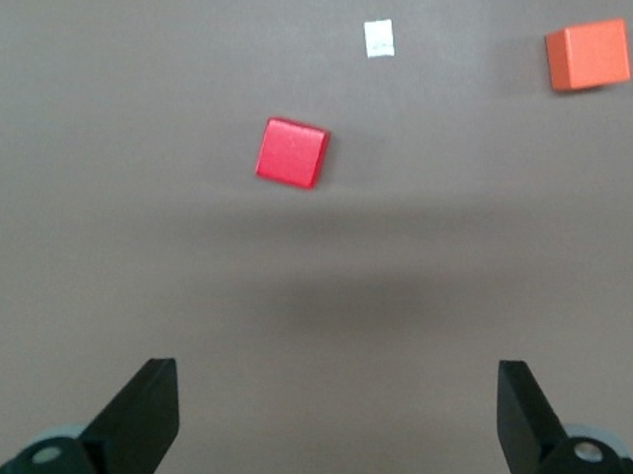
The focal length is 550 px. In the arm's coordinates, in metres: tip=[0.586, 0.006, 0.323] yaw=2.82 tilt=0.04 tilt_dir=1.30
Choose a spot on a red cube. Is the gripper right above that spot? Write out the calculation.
Red cube: at (292, 152)
Going straight down, the gripper lands at: (361, 189)
Offset right in the picture ~ -0.054 m
Offset up in the picture ~ 0.040 m
Picture right, in the arm's axes = (cos(yaw), sin(yaw)) = (cos(2.82), sin(2.82)) = (-0.949, 0.316)
Picture up, in the arm's axes = (-sin(yaw), cos(yaw)) = (-0.316, -0.949)
Move = offset right * picture right + offset up * picture up = -0.054 * (-0.949, 0.316) + 0.040 * (-0.316, -0.949) = (0.039, -0.055) m
New position = tip + move = (0.586, 0.006) + (0.039, -0.055) = (0.625, -0.049) m
Distance to move = sqrt(0.039**2 + (-0.055)**2) = 0.067 m
Lined up (within 0.02 m)? 0.067 >= 0.02, so no
